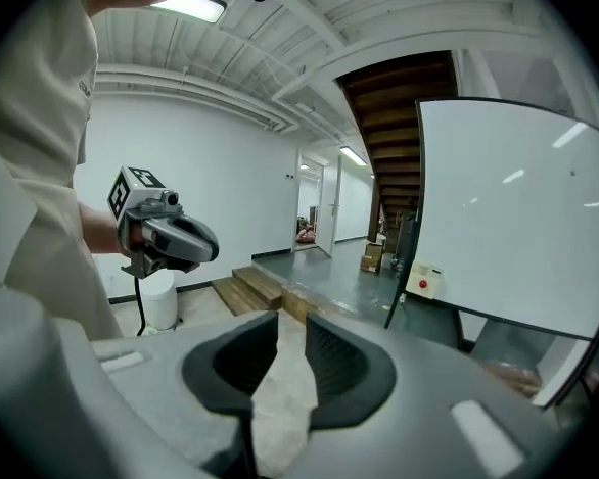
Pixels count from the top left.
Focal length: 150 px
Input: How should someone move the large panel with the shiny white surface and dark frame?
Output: Hold it by the frame, upright
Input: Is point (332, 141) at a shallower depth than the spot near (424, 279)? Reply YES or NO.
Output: NO
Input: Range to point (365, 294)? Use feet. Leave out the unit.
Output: 5.4
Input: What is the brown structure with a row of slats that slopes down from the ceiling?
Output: A wooden staircase
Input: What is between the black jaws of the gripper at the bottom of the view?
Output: Nothing is held between the jaws; they are open and empty.
